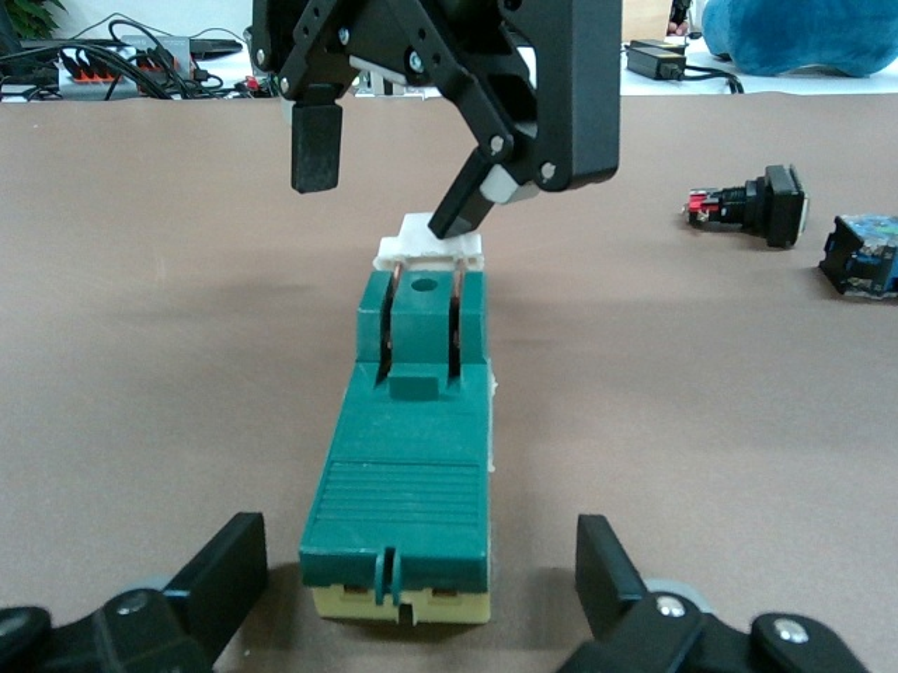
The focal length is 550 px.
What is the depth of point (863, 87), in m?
0.709
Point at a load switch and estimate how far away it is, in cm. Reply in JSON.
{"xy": [404, 463], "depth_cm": 14.0}
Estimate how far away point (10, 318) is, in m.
0.253
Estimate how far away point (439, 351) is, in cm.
17.0
